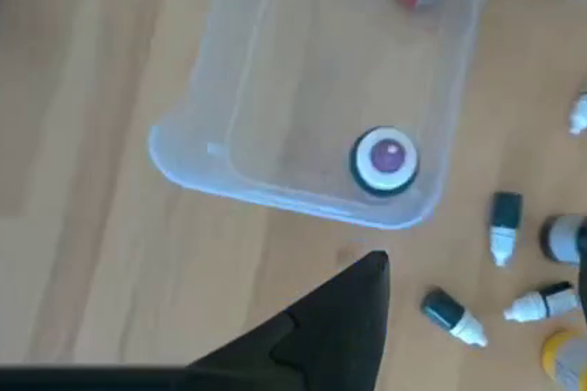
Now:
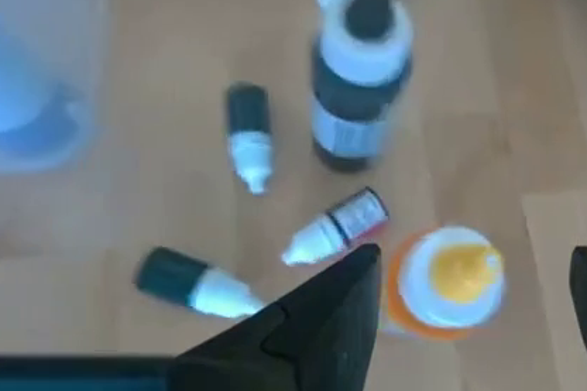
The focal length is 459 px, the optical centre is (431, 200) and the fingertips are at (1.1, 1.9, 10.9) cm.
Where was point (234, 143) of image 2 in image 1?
[494, 231]
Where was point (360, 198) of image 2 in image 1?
[564, 290]
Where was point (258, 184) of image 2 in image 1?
[502, 261]
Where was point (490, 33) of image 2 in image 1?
out of view
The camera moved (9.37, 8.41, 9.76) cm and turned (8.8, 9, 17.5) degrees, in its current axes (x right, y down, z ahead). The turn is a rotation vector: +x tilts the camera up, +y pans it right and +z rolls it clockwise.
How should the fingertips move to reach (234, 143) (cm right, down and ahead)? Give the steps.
In image 1: (494, 231)
Lens distortion: small
With the camera's turn undone = (494, 231) rotated by (-8.8, -9, -17.5) degrees = (440, 292)
Disparity in x = 440 − 234 = 206 px
Pixels from centre = 440 − 431 = 9 px
Depth = (focal length × move right − pixels from centre × move ahead) / disparity = (459 × 9.37 − 9 × 9.76) / 206 = (4300.83 − 87.84) / 206 = 4212.99 / 206 = 20.5 cm
Right of the camera = (x − centre x) × depth / focal length = (234 − 431) × 20.5 / 459 = -8.8 cm
Down from the camera = (y − centre y) × depth / focal length = (143 − 200) × 20.5 / 459 = -2.5 cm
Offset = (right, down, depth) − fingertips = (-8.8, -2.5, 20.5) − (1.1, 1.9, 10.9) = (-9.9, -4.4, 9.6) cm
Between the fingers? no
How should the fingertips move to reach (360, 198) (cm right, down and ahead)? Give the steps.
In image 1: (564, 290)
Lens distortion: small
With the camera's turn undone = (564, 290) rotated by (-8.8, -9, -17.5) degrees = (524, 326)
Disparity in x = 524 − 360 = 164 px
Pixels from centre = 524 − 431 = 93 px
Depth = (focal length × move right − pixels from centre × move ahead) / disparity = (459 × 9.37 − 93 × 9.76) / 164 = (4300.83 − 907.68) / 164 = 3393.15 / 164 = 20.7 cm
Right of the camera = (x − centre x) × depth / focal length = (360 − 431) × 20.7 / 459 = -3.2 cm
Down from the camera = (y − centre y) × depth / focal length = (198 − 200) × 20.7 / 459 = -0.1 cm
Offset = (right, down, depth) − fingertips = (-3.2, -0.1, 20.7) − (1.1, 1.9, 10.9) = (-4.3, -2.0, 9.8) cm
Between the fingers? no
